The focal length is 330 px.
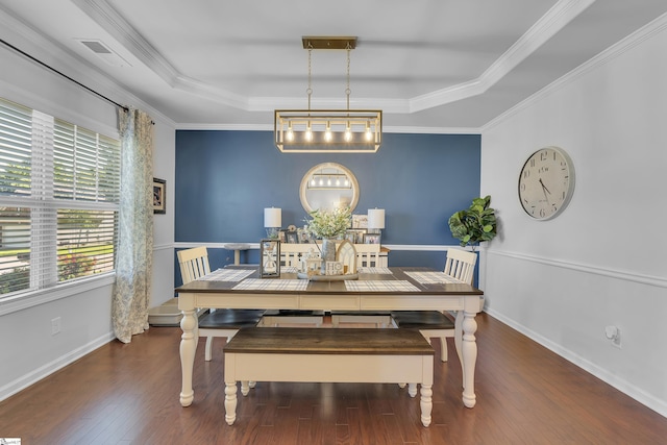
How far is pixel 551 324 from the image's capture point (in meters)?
3.30

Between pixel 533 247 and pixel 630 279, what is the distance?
3.94 ft

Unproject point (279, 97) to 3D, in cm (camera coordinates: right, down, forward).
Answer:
(-68, -159, 418)

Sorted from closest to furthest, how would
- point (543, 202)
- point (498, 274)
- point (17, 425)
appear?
1. point (17, 425)
2. point (543, 202)
3. point (498, 274)

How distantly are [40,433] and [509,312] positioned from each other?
4.48m

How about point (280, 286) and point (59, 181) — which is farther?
point (59, 181)

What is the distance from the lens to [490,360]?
3.06 meters

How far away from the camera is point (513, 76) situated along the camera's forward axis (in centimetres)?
319

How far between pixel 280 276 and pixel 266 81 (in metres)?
2.31

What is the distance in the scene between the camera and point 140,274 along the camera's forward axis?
3676mm

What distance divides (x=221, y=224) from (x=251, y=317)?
2.57 meters

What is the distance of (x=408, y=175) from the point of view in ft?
16.2

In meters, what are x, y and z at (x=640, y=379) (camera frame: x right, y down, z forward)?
(2.21, 1.14, 2.37)

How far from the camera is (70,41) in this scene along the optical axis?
8.56 feet

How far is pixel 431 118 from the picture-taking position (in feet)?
14.7

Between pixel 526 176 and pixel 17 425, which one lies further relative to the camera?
pixel 526 176

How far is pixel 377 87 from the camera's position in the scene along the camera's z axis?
3850 millimetres

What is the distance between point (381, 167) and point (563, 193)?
237 centimetres

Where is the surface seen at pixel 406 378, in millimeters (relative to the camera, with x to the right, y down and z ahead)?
(457, 972, 2043)

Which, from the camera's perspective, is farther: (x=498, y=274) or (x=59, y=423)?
(x=498, y=274)

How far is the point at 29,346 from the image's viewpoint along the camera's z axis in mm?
2520

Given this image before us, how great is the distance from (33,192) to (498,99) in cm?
459

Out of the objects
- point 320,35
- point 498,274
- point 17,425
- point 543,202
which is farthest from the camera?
point 498,274
